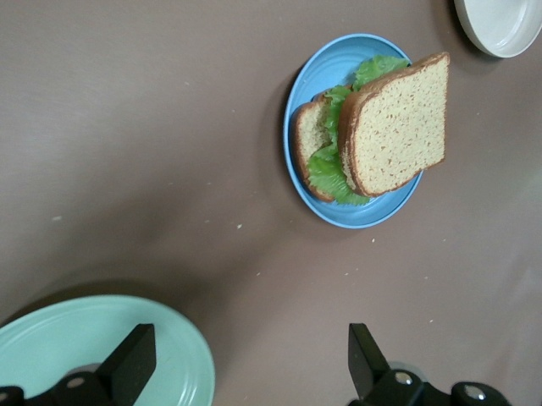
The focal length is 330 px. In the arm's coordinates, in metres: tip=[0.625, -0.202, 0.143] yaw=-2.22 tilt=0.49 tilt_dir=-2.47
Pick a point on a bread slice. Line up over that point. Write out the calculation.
Bread slice: pixel (392, 122)
Spot straight below the gripper: (185, 246)
Gap right in the image ≈ 0.181 m
Gap up in the image ≈ 0.106 m
Image right, in the arm's axes = (cos(yaw), sin(yaw)) = (cos(-2.22), sin(-2.22)) = (-0.605, -0.797)
Image up, in the arm's axes = (-sin(yaw), cos(yaw)) = (0.797, -0.605)
Move = gap right · image right + gap up · image up = 0.181 · (-0.605, -0.797) + 0.106 · (0.797, -0.605) = (-0.025, -0.208) m
New position = tip + move = (0.625, -0.202) + (-0.025, -0.208) = (0.600, -0.410) m
Distance to move = √((-0.025)² + (-0.208)²) = 0.209 m
Lined up already (within 0.02 m)? 0.209 ≥ 0.02, so no
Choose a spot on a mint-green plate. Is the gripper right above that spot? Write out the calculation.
Mint-green plate: pixel (66, 336)
Spot straight below the gripper: (185, 246)
Gap right in the image ≈ -0.099 m
Gap up in the image ≈ -0.053 m
Image right, in the arm's axes = (cos(yaw), sin(yaw)) = (cos(-2.22), sin(-2.22)) = (-0.605, -0.797)
Image up, in the arm's axes = (-sin(yaw), cos(yaw)) = (0.797, -0.605)
Move = gap right · image right + gap up · image up = -0.099 · (-0.605, -0.797) + (-0.053) · (0.797, -0.605) = (0.018, 0.111) m
New position = tip + move = (0.625, -0.202) + (0.018, 0.111) = (0.643, -0.091) m
Distance to move = √(0.018² + 0.111²) = 0.112 m
Lined up (within 0.02 m)? 0.112 ≥ 0.02, so no
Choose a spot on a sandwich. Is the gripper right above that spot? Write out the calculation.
Sandwich: pixel (367, 134)
Spot straight below the gripper: (185, 246)
Gap right in the image ≈ 0.150 m
Gap up in the image ≈ 0.095 m
Image right, in the arm's axes = (cos(yaw), sin(yaw)) = (cos(-2.22), sin(-2.22)) = (-0.605, -0.797)
Image up, in the arm's axes = (-sin(yaw), cos(yaw)) = (0.797, -0.605)
Move = gap right · image right + gap up · image up = 0.150 · (-0.605, -0.797) + 0.095 · (0.797, -0.605) = (-0.015, -0.177) m
New position = tip + move = (0.625, -0.202) + (-0.015, -0.177) = (0.610, -0.379) m
Distance to move = √((-0.015)² + (-0.177)²) = 0.178 m
Lined up (within 0.02 m)? 0.178 ≥ 0.02, so no
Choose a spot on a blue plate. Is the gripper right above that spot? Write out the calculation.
Blue plate: pixel (330, 68)
Spot straight below the gripper: (185, 246)
Gap right in the image ≈ 0.156 m
Gap up in the image ≈ 0.162 m
Image right, in the arm's axes = (cos(yaw), sin(yaw)) = (cos(-2.22), sin(-2.22)) = (-0.605, -0.797)
Image up, in the arm's axes = (-sin(yaw), cos(yaw)) = (0.797, -0.605)
Move = gap right · image right + gap up · image up = 0.156 · (-0.605, -0.797) + 0.162 · (0.797, -0.605) = (0.035, -0.222) m
New position = tip + move = (0.625, -0.202) + (0.035, -0.222) = (0.660, -0.424) m
Distance to move = √(0.035² + (-0.222)²) = 0.225 m
Lined up (within 0.02 m)? 0.225 ≥ 0.02, so no
